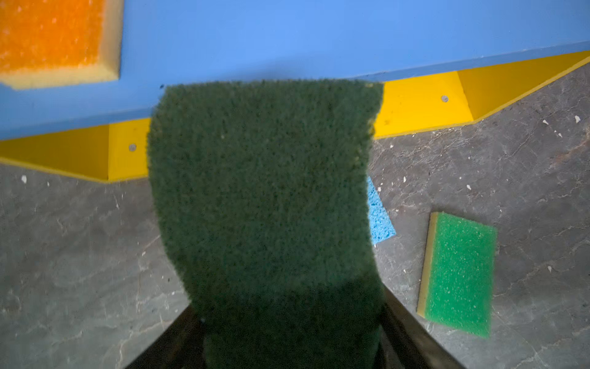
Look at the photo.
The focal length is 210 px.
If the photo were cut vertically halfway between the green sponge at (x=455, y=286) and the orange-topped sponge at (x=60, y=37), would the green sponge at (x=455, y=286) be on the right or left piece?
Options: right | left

right

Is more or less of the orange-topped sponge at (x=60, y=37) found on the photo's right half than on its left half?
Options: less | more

less

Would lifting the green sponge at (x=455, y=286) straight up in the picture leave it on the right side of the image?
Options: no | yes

yes

